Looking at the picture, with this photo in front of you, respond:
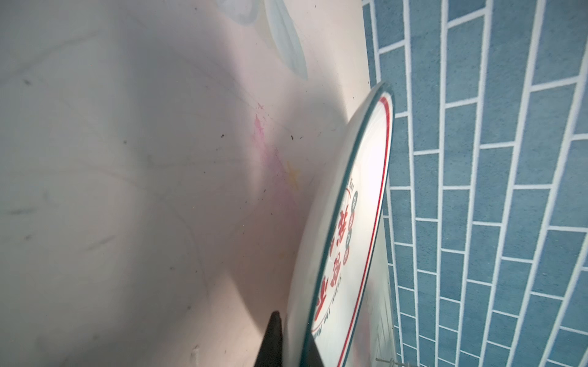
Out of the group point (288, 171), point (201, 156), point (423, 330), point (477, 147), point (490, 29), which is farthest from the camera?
point (423, 330)

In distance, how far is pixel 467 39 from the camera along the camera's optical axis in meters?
0.257

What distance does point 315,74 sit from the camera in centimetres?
17.8

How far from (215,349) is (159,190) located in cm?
7.6

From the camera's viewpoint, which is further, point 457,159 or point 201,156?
point 457,159

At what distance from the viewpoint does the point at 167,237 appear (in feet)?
0.271

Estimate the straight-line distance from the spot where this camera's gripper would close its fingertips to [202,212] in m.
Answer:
0.059

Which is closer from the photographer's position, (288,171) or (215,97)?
(215,97)

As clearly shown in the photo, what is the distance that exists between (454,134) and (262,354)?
0.378 m

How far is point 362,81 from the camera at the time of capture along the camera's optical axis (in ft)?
0.911

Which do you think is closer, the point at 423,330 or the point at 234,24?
the point at 234,24

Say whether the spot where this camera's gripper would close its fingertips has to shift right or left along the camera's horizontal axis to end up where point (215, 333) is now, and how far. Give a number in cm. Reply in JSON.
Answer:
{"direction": "left", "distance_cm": 3.4}

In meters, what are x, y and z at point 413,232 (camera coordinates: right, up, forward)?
(0.256, -0.061, 0.412)

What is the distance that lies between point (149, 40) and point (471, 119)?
0.379 meters

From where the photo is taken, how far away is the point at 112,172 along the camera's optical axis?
0.069m

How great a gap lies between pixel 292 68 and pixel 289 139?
0.049m

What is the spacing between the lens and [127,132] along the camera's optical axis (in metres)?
0.072

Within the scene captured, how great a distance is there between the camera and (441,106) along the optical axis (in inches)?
11.79

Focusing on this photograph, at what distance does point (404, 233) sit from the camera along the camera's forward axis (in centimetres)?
42.5

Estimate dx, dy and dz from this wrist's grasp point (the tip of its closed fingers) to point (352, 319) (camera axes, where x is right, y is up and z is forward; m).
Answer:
(0.065, -0.056, 0.106)

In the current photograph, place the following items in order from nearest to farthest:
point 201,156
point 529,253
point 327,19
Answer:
point 201,156, point 327,19, point 529,253

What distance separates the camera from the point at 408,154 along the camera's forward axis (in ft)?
1.155

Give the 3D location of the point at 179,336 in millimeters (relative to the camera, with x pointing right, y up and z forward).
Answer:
(-45, -53, 86)

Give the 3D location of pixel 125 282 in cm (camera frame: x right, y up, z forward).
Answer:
(-5.6, -2.7, 7.2)

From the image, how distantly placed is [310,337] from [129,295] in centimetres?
6.4

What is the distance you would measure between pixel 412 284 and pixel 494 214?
22.1 cm

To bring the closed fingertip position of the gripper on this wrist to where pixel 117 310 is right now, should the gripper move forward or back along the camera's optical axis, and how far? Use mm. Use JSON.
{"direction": "back", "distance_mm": 24}
